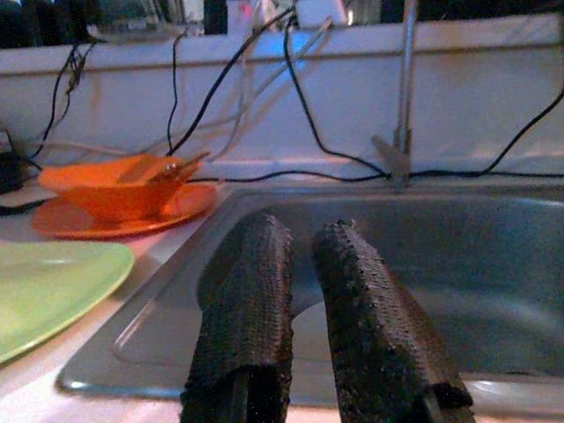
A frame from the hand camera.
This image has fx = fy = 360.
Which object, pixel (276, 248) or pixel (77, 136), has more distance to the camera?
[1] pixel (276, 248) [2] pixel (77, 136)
2
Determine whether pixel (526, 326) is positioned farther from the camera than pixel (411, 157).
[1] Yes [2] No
2
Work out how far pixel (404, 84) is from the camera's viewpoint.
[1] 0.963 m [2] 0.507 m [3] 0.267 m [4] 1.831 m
2
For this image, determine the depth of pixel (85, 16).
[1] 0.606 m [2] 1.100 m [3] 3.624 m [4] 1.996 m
1
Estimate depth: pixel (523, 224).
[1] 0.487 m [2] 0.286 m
1
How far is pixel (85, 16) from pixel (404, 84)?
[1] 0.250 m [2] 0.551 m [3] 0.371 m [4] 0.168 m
2
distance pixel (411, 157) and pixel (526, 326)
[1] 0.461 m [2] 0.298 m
2
